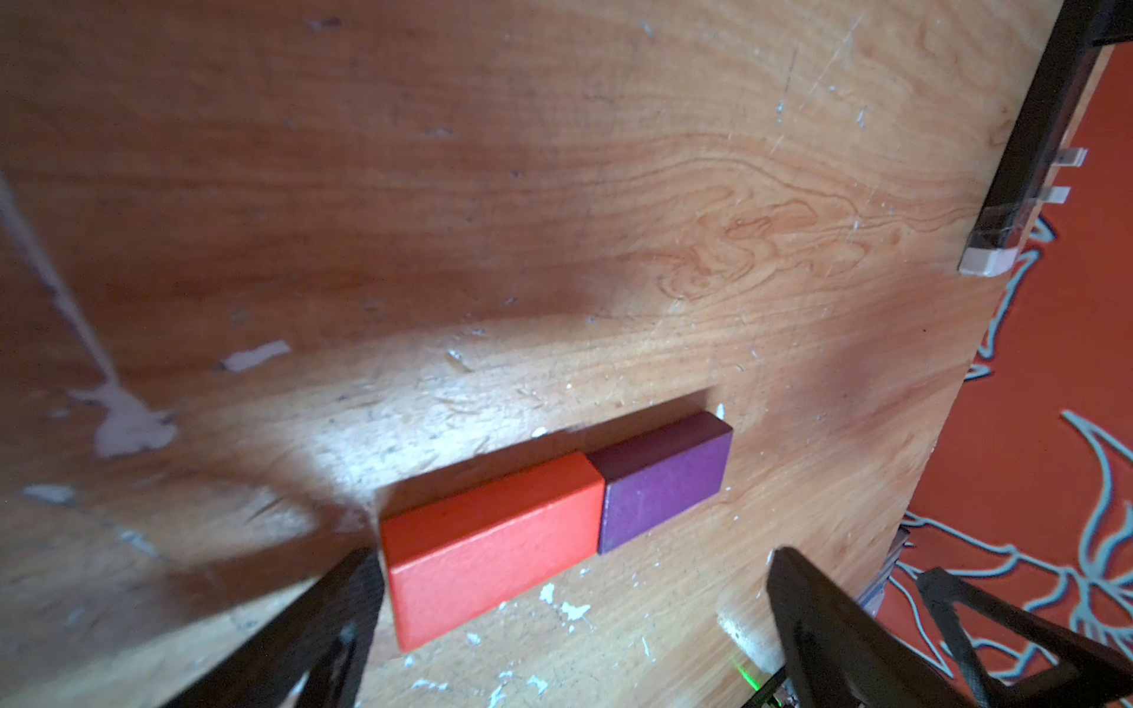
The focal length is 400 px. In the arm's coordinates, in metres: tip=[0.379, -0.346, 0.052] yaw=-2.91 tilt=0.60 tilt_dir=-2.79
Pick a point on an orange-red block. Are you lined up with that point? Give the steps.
Orange-red block: pixel (478, 547)
Where the gripper would land if lowered straight down: (537, 520)
Offset right in the picture: about -0.017 m
Offset up in the picture: about 0.001 m
Picture right, in the arm's axes = (cos(yaw), sin(yaw)) = (cos(-2.91), sin(-2.91)) = (-0.973, -0.230)
Picture up, in the arm's axes = (-sin(yaw), cos(yaw)) = (0.230, -0.973)
Move = offset right * picture right + offset up * picture up = -0.017 * (-0.973, -0.230) + 0.001 * (0.230, -0.973) = (0.017, 0.003) m
New position = tip + move = (0.379, -0.346) + (0.017, 0.003) = (0.396, -0.343) m
Distance to move = sqrt(0.017^2 + 0.003^2) = 0.017 m
Lined up (within 0.02 m)? 0.017 < 0.02, so yes
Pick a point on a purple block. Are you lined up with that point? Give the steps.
Purple block: pixel (662, 470)
Where the gripper would land if lowered straight down: (537, 520)
Offset right in the picture: about 0.046 m
Offset up in the picture: about -0.004 m
Picture right, in the arm's axes = (cos(yaw), sin(yaw)) = (cos(-2.91), sin(-2.91)) = (-0.973, -0.230)
Picture up, in the arm's axes = (-sin(yaw), cos(yaw)) = (0.230, -0.973)
Move = offset right * picture right + offset up * picture up = 0.046 * (-0.973, -0.230) + (-0.004) * (0.230, -0.973) = (-0.046, -0.007) m
New position = tip + move = (0.379, -0.346) + (-0.046, -0.007) = (0.333, -0.353) m
Distance to move = sqrt((-0.046)^2 + (-0.007)^2) = 0.047 m
Lined up (within 0.02 m)? 0.047 >= 0.02, so no
